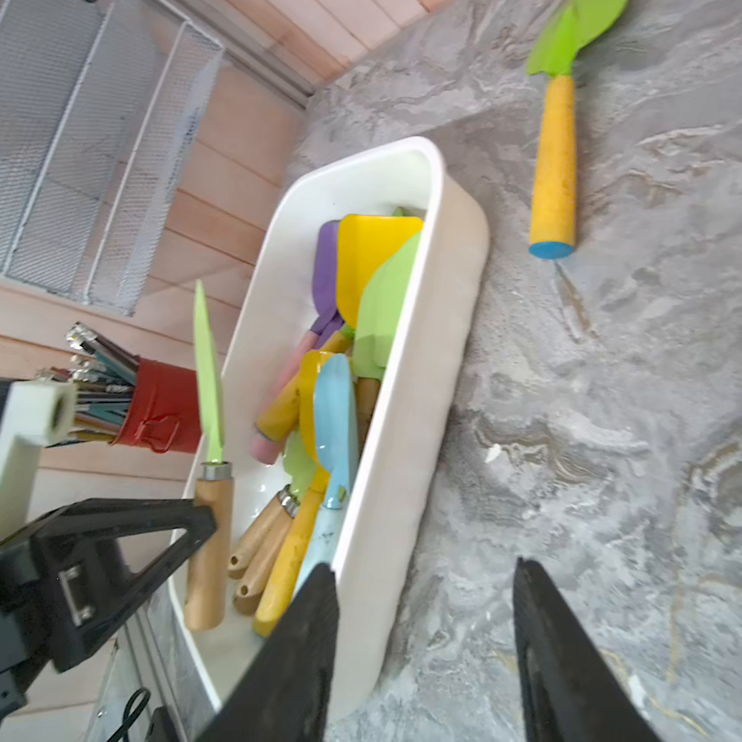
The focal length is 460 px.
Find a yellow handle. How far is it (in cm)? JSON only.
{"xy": [558, 150], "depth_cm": 26.1}
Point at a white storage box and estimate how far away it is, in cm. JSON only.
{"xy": [395, 175], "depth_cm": 33.5}
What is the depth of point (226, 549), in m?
0.271
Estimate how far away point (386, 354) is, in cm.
32.9
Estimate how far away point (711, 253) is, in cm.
21.1
